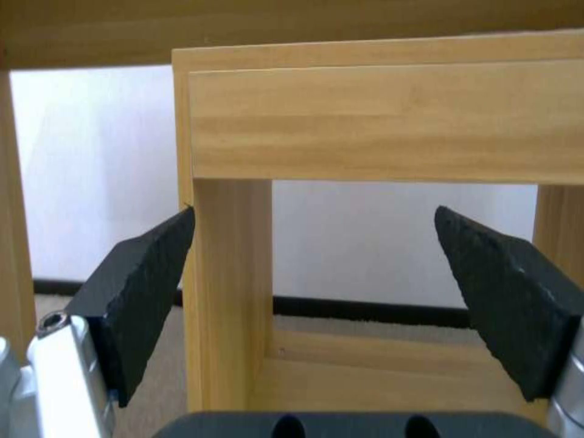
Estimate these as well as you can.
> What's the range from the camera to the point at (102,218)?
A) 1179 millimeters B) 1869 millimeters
A
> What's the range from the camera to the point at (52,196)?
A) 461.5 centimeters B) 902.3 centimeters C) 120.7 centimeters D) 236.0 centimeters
C
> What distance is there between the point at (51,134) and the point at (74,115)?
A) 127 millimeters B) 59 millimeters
A
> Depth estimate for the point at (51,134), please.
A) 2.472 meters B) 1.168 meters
B
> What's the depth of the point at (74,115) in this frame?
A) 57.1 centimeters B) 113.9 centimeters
B
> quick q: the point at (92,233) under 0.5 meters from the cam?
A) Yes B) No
B
